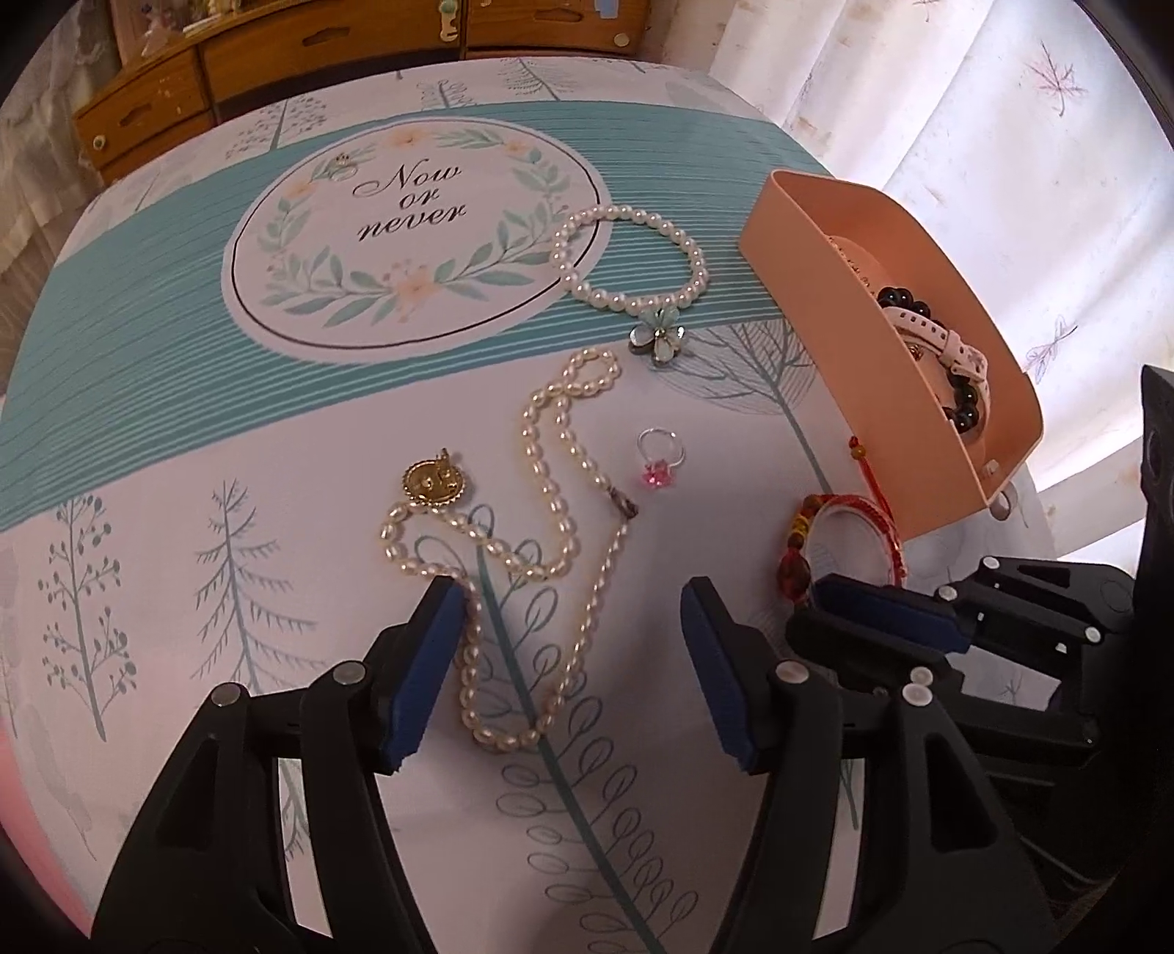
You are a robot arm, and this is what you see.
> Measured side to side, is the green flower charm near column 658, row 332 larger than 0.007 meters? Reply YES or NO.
YES.
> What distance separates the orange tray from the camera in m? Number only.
0.131
